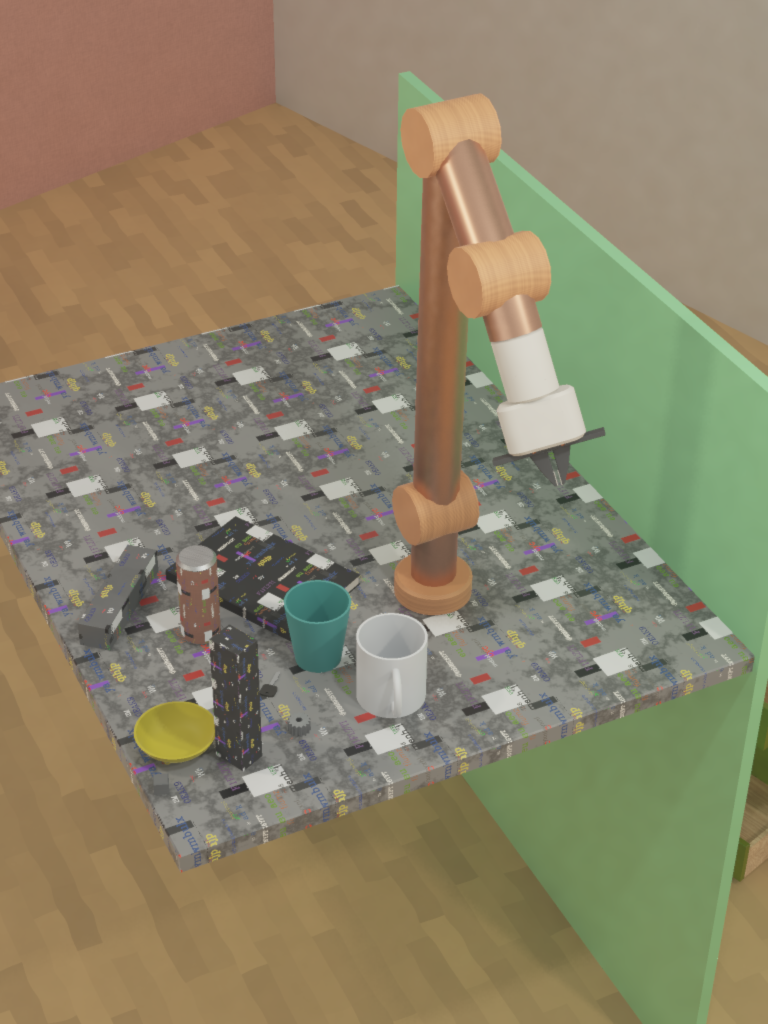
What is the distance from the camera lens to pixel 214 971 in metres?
3.260

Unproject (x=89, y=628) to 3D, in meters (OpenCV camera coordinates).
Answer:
(-0.389, 0.154, 2.517)

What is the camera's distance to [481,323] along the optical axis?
303.0 centimetres

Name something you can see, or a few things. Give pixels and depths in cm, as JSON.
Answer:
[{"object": "block", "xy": [161, 784], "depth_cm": 231.4}, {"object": "box", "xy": [118, 597], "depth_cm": 256.0}]

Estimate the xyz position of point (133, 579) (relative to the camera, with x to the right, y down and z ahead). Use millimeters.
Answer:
(-341, 92, 2590)

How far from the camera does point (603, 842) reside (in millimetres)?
3132

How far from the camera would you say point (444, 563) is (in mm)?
2568

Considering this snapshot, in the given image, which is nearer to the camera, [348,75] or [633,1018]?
[633,1018]

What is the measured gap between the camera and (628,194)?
499.8 cm

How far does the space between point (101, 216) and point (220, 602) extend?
2.977 m

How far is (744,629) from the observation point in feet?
8.343

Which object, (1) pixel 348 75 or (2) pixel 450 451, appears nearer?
(2) pixel 450 451

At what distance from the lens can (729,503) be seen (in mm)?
2493

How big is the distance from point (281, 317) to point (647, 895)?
1.122 m

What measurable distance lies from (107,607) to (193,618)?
0.123 m

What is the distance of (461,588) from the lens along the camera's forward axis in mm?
2588

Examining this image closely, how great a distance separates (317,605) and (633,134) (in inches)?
106.97
